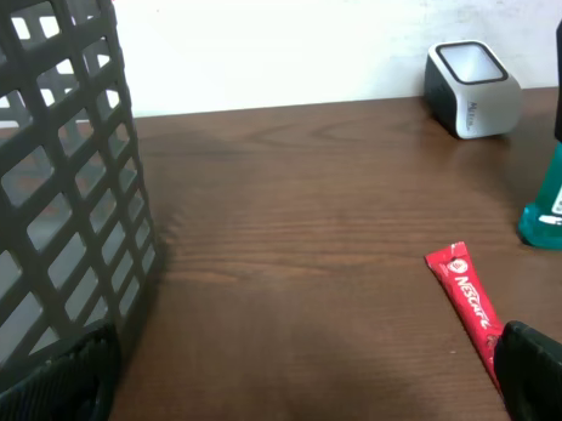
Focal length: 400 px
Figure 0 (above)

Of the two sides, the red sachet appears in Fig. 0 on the right.
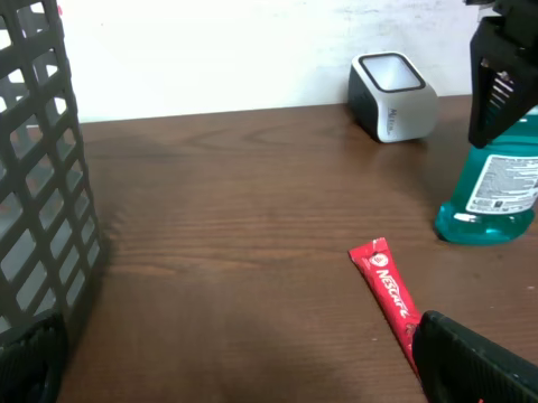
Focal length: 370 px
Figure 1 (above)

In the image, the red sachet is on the right.
